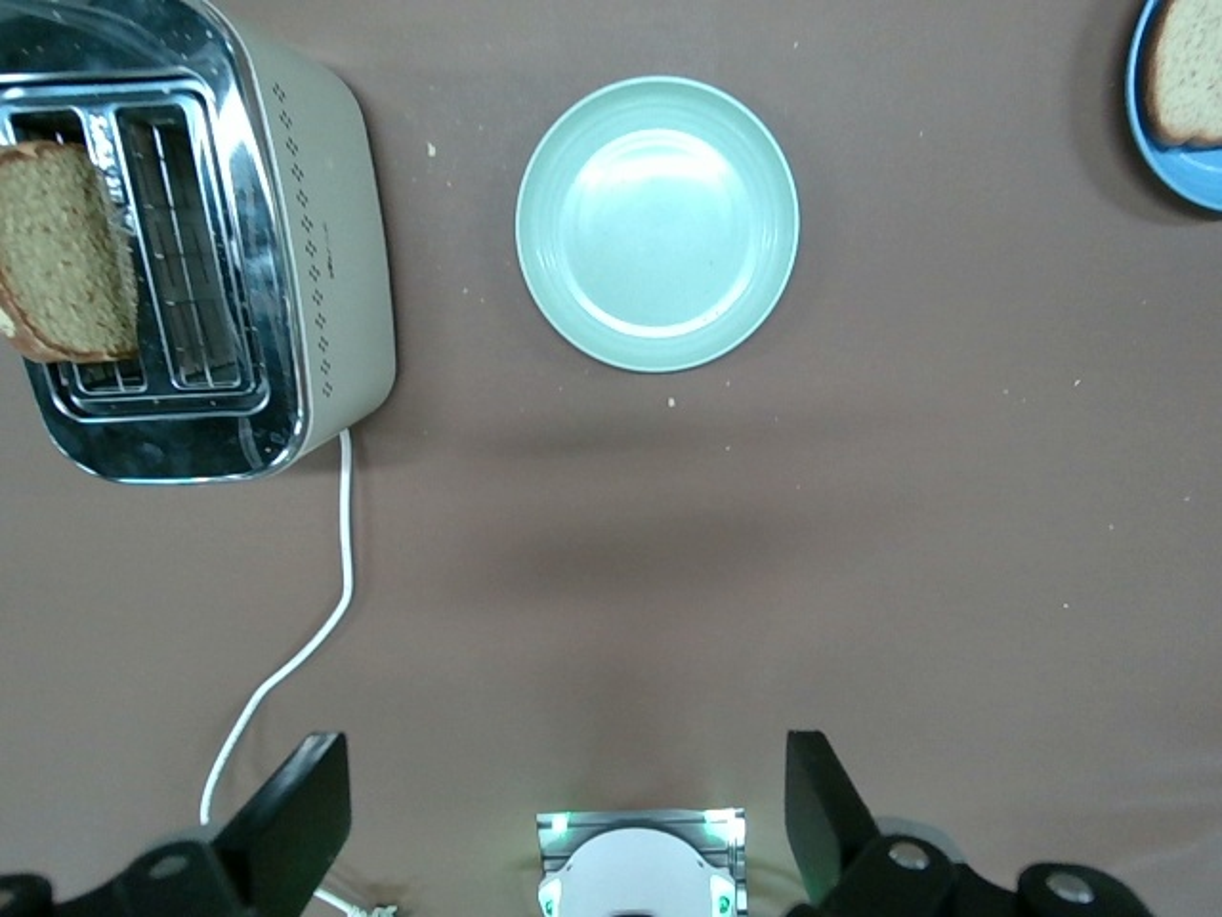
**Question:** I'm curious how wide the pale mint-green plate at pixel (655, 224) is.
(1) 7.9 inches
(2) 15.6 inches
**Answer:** (1) 7.9 inches

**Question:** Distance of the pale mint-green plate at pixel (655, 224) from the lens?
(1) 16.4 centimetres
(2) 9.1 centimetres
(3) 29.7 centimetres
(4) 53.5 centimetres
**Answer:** (4) 53.5 centimetres

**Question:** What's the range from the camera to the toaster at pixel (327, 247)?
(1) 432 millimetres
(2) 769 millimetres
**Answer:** (1) 432 millimetres

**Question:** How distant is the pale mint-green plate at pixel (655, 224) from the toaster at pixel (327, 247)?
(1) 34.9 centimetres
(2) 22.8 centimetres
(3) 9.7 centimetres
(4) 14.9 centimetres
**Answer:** (2) 22.8 centimetres

